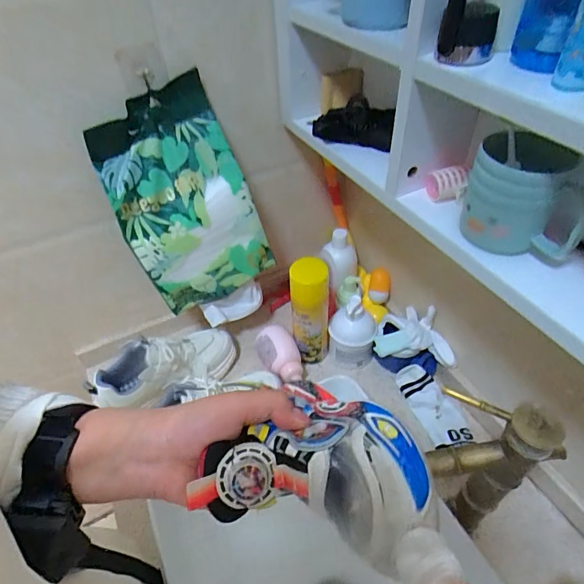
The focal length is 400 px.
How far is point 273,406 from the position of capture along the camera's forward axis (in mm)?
275

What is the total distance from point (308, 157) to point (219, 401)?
51.4 centimetres

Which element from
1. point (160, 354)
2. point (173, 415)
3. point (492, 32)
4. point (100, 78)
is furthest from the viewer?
point (160, 354)

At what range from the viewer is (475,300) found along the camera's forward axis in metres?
0.650

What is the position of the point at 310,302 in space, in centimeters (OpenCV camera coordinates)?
(3.0, 1.7, 65.0)

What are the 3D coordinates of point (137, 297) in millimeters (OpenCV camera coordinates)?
(-291, 11, 763)

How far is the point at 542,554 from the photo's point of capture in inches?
21.70

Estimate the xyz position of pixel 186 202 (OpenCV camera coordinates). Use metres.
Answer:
(-0.157, -0.134, 0.602)

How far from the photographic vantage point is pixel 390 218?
75.2cm

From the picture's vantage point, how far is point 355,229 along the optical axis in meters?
0.833

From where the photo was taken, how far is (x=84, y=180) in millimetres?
605

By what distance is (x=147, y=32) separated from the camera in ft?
1.623

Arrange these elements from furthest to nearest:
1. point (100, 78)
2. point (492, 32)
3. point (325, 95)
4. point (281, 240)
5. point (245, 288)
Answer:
point (281, 240) → point (245, 288) → point (325, 95) → point (100, 78) → point (492, 32)

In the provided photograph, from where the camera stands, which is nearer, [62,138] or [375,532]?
[375,532]

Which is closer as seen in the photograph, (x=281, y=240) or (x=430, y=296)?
(x=430, y=296)

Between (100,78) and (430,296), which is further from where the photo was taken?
(430,296)

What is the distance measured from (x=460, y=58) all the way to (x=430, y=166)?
12.3 centimetres

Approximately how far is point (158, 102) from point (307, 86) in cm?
20.5

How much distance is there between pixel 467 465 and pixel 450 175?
0.308 meters

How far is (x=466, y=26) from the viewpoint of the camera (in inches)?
13.16

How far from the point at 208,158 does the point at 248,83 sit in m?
0.142

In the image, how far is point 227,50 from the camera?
571 mm

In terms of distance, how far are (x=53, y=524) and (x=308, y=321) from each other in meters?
0.477
